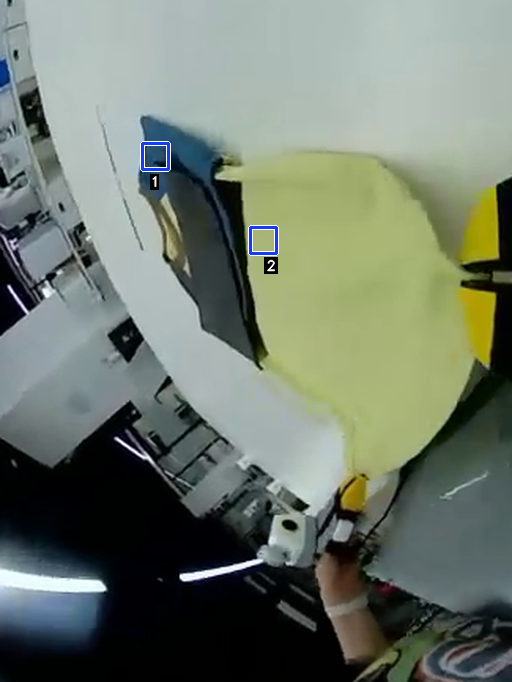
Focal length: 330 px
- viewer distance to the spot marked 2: 26.8 centimetres
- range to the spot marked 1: 31.2 centimetres
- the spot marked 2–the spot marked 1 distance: 17.2 centimetres
